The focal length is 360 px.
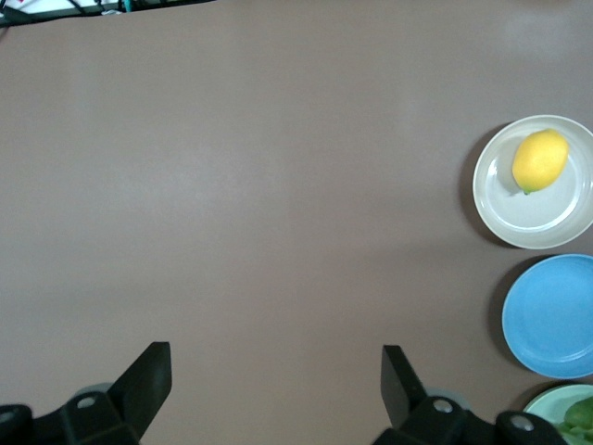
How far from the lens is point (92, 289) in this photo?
603 mm

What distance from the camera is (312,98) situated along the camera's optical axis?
556 mm

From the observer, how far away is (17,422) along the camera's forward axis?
9.4 centimetres

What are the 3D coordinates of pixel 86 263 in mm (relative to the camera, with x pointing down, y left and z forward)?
(63, 357, 599)

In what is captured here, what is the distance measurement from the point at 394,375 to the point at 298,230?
1.477ft

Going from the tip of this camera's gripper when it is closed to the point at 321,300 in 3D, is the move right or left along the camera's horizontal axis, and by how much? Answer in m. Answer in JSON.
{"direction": "right", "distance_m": 0.046}

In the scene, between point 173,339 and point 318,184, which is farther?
point 173,339

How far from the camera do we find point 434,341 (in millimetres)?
584

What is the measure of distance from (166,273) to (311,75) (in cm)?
39.4

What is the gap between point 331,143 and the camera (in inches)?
22.07

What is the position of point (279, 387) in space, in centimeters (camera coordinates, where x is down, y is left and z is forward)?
(27.3, 3.4, 60.4)

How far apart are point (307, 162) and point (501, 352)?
0.442m

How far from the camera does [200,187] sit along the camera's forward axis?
0.577 metres

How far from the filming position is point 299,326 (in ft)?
1.942

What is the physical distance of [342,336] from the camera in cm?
59.0

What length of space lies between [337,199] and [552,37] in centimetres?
39.9

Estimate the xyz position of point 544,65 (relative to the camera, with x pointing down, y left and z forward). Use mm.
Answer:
(-242, -368, 535)

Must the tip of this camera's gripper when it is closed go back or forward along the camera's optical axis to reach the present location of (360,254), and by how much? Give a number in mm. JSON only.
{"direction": "forward", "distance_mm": 411}

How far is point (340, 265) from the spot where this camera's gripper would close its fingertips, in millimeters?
421

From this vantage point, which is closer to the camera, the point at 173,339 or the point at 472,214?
the point at 472,214

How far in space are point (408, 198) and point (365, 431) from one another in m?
0.398

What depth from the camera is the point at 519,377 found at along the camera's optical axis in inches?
22.97

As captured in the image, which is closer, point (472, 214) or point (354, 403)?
point (472, 214)

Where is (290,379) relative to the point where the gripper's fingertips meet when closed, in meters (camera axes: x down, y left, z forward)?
(0.195, 0.005, 0.437)

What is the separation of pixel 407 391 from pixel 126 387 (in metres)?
0.091
